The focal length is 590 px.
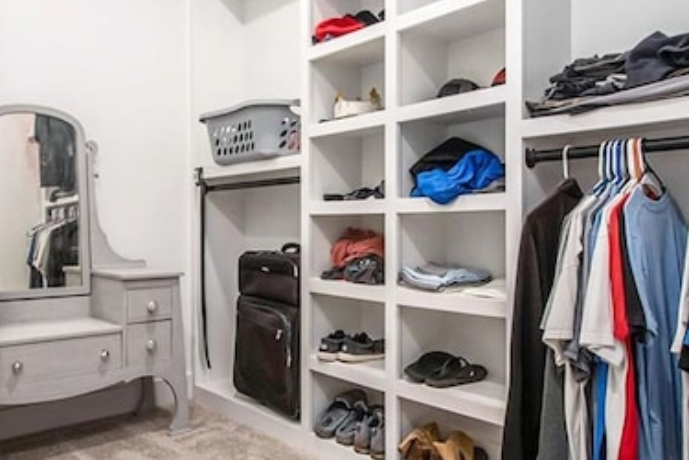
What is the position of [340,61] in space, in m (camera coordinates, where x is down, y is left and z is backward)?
(-0.74, 0.02, -2.71)

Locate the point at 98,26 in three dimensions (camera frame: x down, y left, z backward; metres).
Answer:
(-1.03, 1.26, -3.06)

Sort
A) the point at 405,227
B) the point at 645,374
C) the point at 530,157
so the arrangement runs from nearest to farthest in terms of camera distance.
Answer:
the point at 645,374, the point at 530,157, the point at 405,227

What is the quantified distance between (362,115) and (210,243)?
1375 mm

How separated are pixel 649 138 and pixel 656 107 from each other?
19cm

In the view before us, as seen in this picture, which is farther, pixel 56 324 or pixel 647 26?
pixel 56 324

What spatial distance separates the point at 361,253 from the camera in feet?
8.23

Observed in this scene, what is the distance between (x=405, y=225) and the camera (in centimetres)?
228

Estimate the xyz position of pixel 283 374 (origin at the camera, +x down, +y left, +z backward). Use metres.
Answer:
(0.66, 0.28, -2.63)

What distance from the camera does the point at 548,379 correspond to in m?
1.65

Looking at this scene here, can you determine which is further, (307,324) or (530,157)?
(307,324)

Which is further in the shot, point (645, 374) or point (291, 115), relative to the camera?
point (291, 115)

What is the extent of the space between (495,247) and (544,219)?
0.56m

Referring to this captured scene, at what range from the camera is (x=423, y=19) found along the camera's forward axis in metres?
2.19

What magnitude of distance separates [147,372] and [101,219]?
2.86 feet

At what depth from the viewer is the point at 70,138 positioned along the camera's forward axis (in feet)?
9.44

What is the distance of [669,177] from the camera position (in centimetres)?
189

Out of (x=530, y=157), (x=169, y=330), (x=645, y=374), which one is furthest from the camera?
(x=169, y=330)

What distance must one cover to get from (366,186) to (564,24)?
1026mm

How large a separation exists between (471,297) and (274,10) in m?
2.18

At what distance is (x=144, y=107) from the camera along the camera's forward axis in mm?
3218

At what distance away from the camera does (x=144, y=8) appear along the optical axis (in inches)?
127

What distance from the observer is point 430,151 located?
232 centimetres
